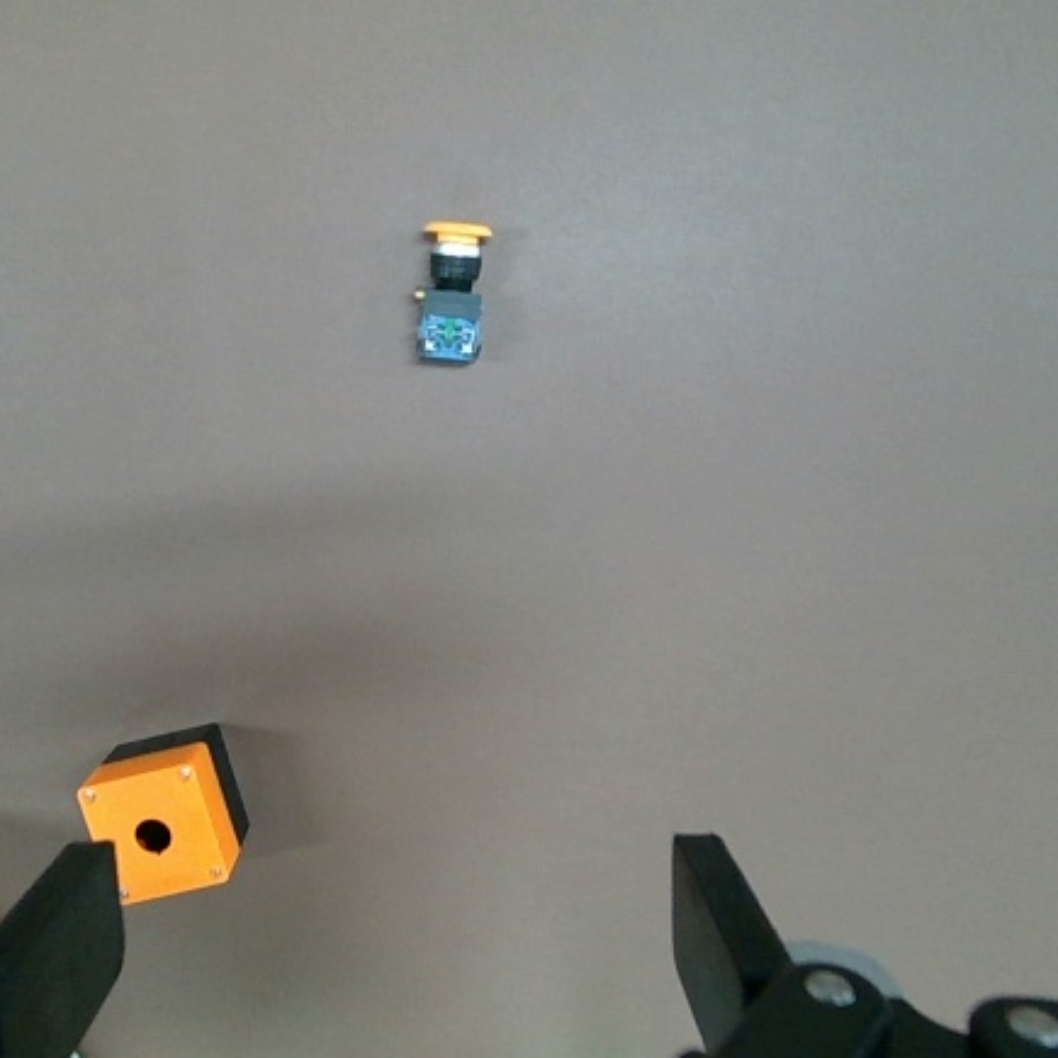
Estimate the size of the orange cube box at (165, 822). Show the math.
Physical span: about 9.3 cm
Endpoints: (145, 741), (183, 892)
Span in pixels = sqrt((183 - 145)^2 + (892 - 741)^2) = 156 px
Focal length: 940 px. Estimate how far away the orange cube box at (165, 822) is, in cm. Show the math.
Depth = focal length * physical span / span in pixels = 940 * 9.3 / 156 = 56.0 cm
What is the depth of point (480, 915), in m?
0.630
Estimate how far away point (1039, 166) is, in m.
0.544
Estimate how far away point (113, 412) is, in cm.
56.8
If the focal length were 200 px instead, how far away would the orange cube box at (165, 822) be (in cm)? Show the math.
Depth = focal length * physical span / span in pixels = 200 * 9.3 / 156 = 11.9 cm
